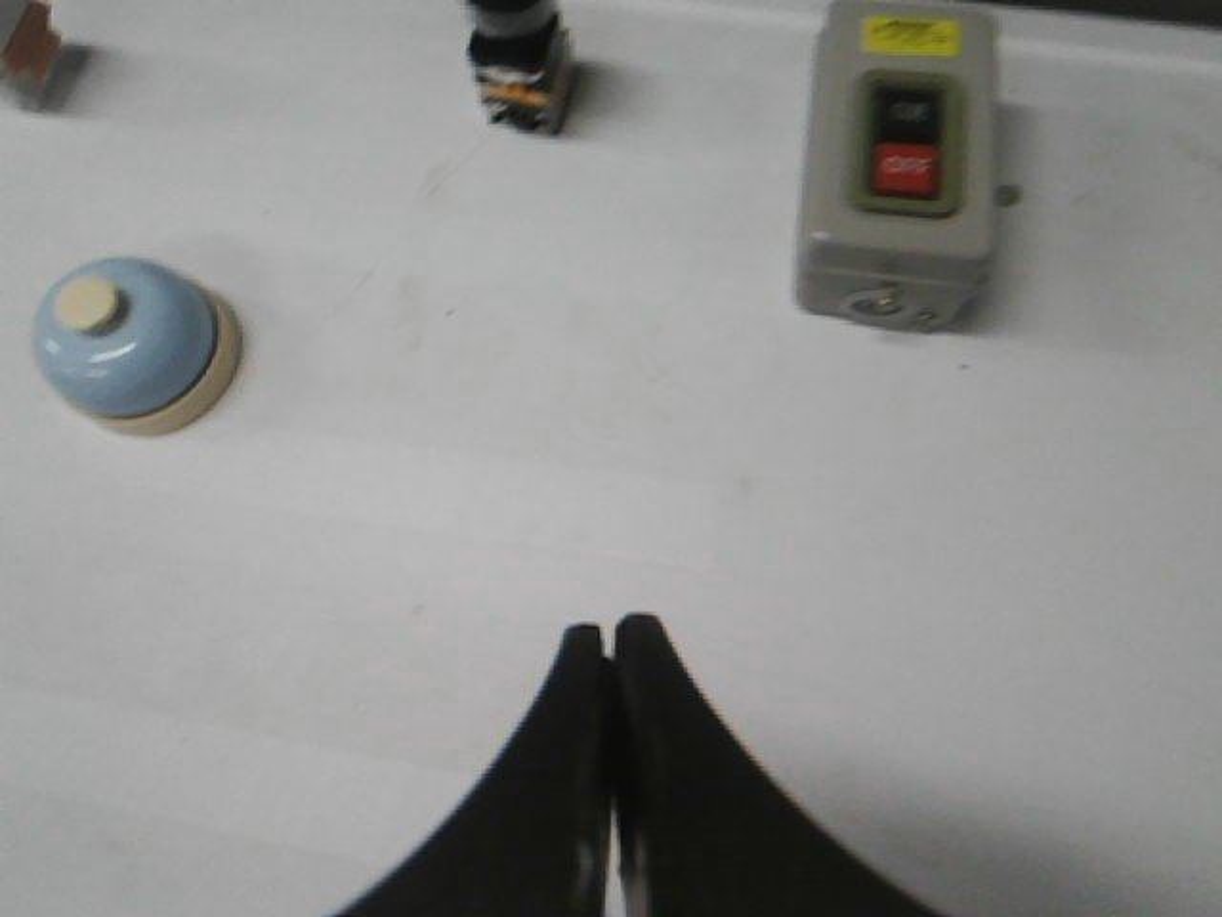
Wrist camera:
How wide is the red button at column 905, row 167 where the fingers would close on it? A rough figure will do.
2 centimetres
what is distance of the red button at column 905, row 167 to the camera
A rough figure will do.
30 centimetres
